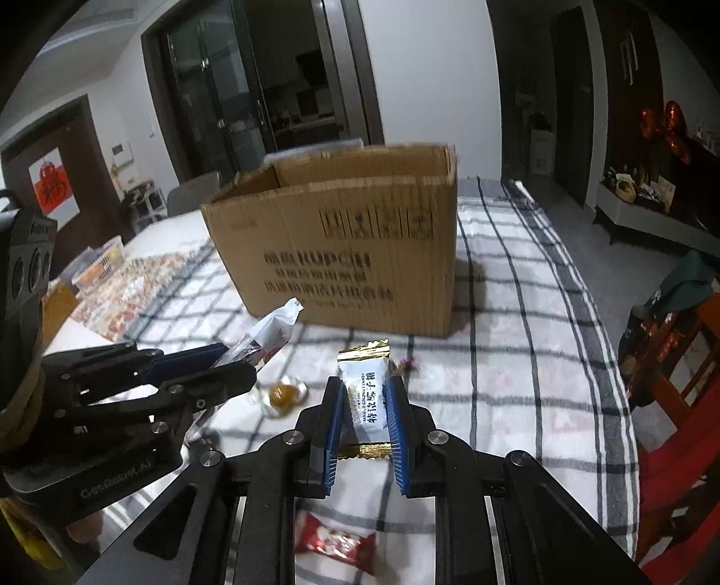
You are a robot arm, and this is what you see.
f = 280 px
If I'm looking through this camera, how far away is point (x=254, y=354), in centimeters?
14.6

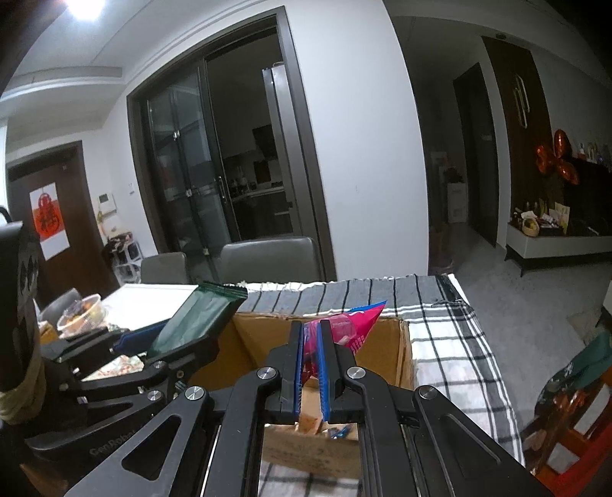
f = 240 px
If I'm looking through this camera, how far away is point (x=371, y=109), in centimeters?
103.0

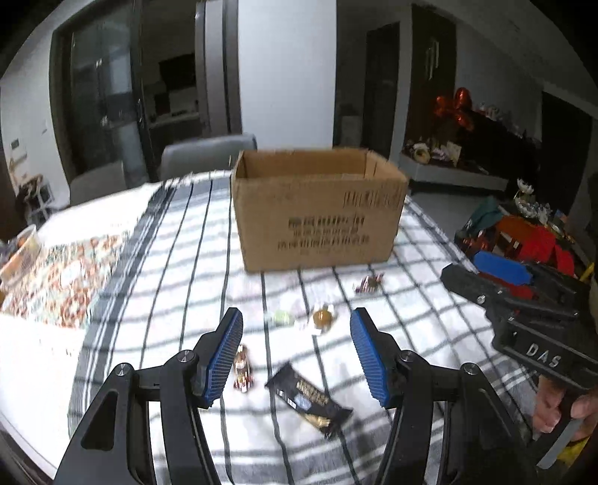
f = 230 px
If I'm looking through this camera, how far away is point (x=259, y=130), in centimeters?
129.8

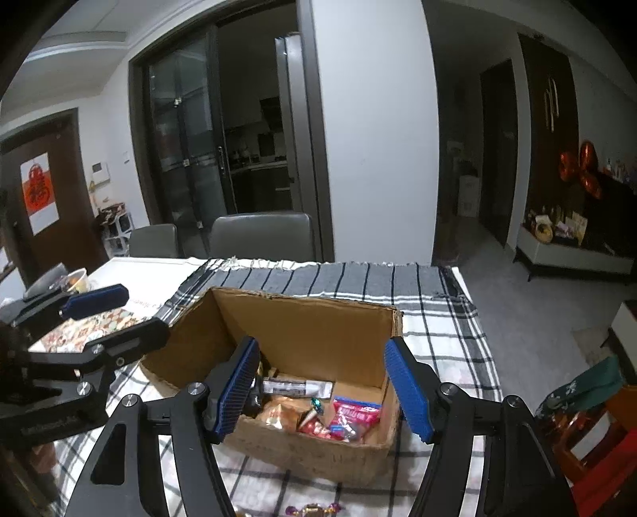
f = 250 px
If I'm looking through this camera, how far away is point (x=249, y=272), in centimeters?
63.3

